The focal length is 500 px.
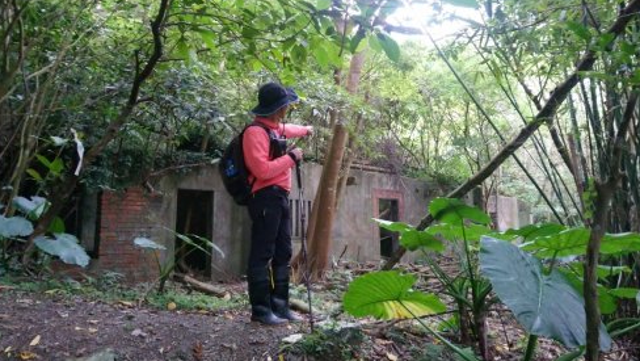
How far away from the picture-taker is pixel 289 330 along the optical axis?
120 inches

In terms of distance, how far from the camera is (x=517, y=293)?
178 centimetres

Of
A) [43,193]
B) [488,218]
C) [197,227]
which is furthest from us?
[197,227]

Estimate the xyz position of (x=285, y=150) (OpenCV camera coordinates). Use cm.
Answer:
(-22, -20, 322)

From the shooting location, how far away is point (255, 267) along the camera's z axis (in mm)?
3077

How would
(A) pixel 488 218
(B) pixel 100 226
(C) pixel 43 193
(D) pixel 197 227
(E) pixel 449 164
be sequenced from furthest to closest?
1. (E) pixel 449 164
2. (D) pixel 197 227
3. (B) pixel 100 226
4. (C) pixel 43 193
5. (A) pixel 488 218

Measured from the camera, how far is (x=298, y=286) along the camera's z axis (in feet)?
20.0

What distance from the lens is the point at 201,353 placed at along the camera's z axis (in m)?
2.66

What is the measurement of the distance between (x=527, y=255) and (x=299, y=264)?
5.75 metres

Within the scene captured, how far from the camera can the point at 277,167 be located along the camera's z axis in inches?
119

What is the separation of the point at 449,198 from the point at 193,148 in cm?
682

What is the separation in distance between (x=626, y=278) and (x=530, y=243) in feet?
6.02

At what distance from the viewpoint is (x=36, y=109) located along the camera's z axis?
4.71m

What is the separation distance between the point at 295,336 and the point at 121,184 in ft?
19.0

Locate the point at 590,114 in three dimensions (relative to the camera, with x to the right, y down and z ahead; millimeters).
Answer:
(1916, -464, 3518)

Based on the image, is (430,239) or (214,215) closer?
(430,239)

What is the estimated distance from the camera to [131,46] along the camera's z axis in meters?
5.51

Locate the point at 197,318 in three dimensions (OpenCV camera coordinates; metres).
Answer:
(-0.80, 0.90, 3.30)

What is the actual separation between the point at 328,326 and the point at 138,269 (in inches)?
219

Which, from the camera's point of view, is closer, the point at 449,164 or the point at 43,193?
the point at 43,193

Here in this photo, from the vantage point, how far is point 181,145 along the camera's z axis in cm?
866

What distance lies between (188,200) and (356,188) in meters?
3.87

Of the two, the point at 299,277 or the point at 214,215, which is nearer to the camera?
the point at 299,277
